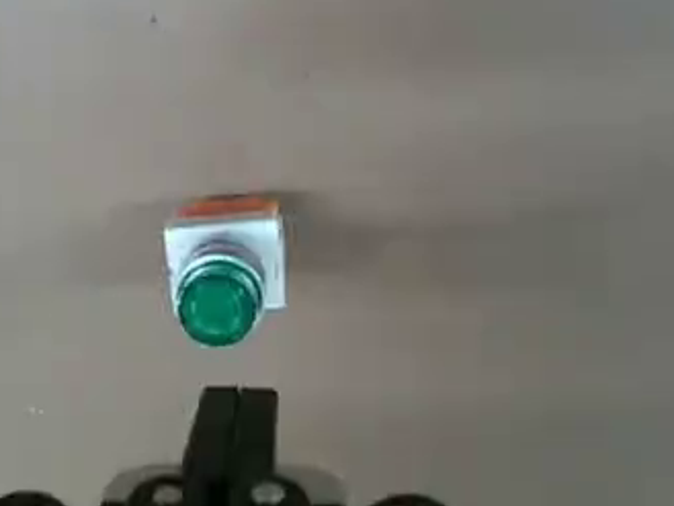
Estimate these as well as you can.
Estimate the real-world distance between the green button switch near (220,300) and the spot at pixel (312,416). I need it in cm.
11.3

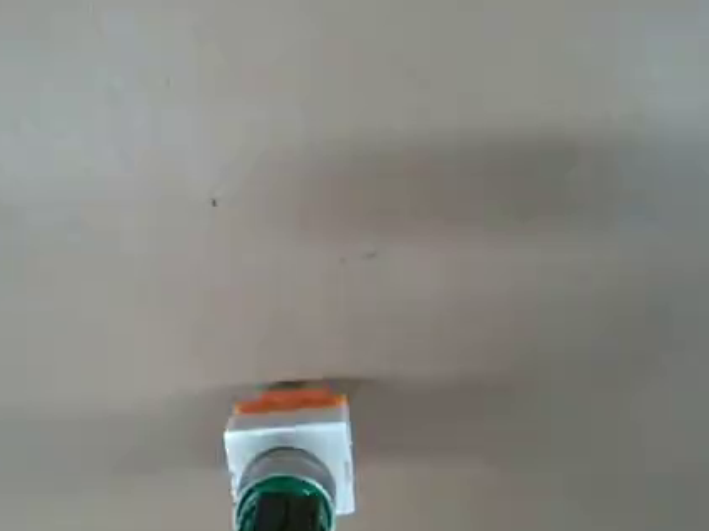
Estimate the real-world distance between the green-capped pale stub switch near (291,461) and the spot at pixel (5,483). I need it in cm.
12.6

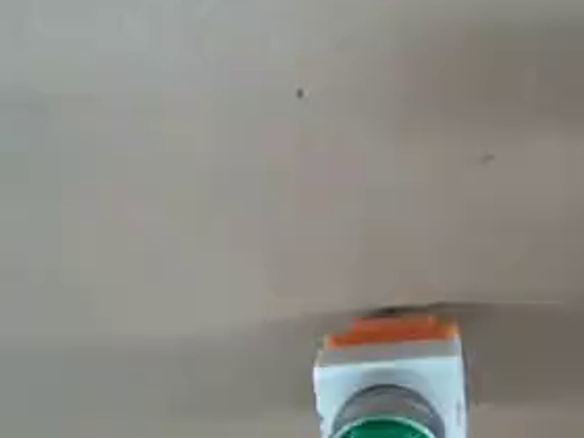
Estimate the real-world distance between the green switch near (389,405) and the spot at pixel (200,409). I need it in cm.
8.9

